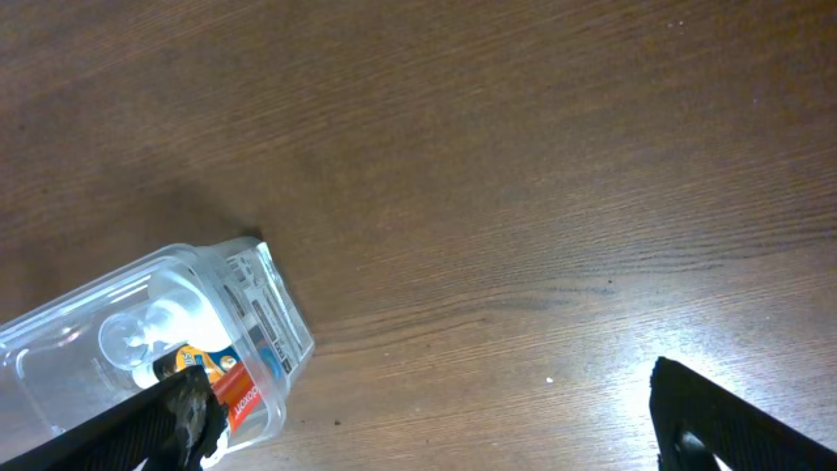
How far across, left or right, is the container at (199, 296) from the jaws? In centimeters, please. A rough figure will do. left: 13
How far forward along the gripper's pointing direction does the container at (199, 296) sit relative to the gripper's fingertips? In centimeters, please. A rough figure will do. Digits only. 14
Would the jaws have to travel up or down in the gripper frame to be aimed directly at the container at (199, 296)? down
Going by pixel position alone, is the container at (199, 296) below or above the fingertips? above
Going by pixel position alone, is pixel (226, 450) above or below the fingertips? below
